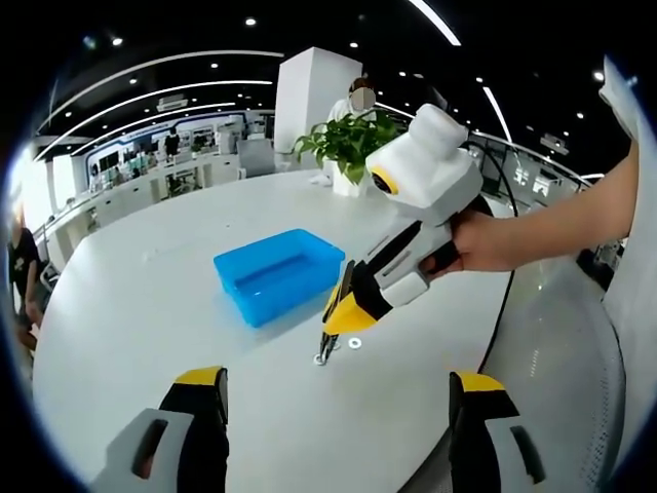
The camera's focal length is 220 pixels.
Along the camera's viewing axis, the spot at pixel (206, 184) is 224.3 centimeters out.
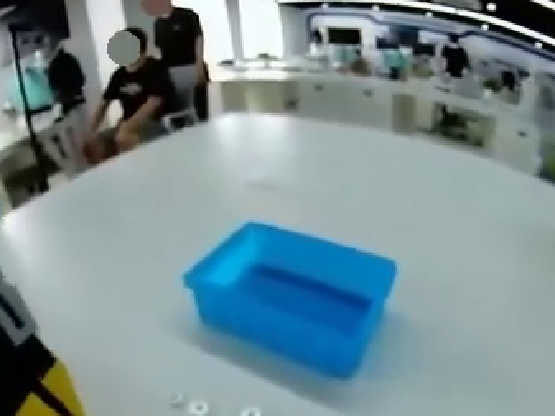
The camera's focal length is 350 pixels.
Along the camera's viewing axis, the spot at pixel (298, 125) is 103.6 centimeters out.
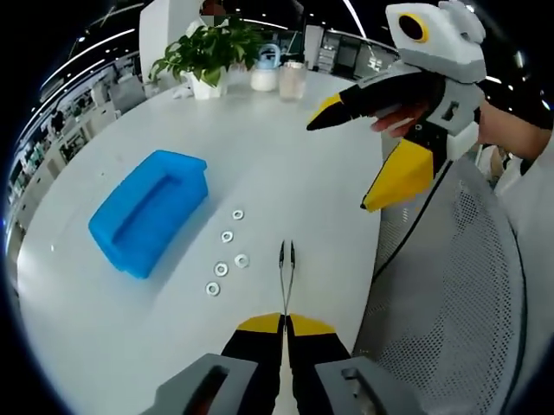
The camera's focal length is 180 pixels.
Along the camera's viewing axis, the spot at pixel (261, 321) is 9.0 centimeters out.
